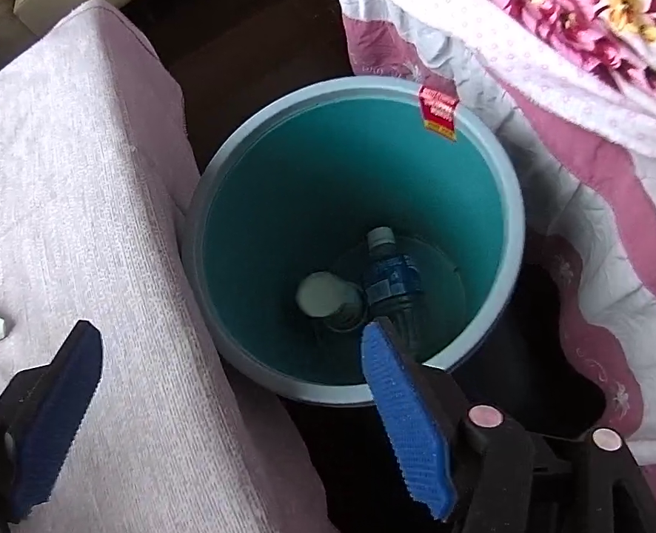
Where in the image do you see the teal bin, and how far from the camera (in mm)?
(498, 187), 282 mm

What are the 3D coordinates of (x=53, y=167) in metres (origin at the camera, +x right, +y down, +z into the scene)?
(-0.204, -0.072, 0.290)

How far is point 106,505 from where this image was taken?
0.203 meters

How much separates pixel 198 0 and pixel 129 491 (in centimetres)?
123.1

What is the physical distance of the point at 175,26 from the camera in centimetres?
104.9

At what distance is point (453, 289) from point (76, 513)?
40.1cm

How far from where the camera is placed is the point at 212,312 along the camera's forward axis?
29.3 cm

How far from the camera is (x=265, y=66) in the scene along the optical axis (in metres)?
0.955

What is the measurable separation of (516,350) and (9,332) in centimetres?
49.5

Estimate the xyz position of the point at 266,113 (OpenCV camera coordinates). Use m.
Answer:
(-0.045, -0.119, 0.338)

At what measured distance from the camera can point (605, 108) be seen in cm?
21.1

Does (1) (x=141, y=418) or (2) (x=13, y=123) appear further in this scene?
(2) (x=13, y=123)

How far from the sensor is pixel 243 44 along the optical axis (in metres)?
0.989

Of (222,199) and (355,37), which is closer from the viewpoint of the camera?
(222,199)

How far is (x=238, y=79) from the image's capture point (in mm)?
965

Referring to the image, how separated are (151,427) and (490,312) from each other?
0.194m

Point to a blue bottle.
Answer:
(393, 286)

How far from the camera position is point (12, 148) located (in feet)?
1.029

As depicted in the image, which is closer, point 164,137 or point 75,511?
point 75,511
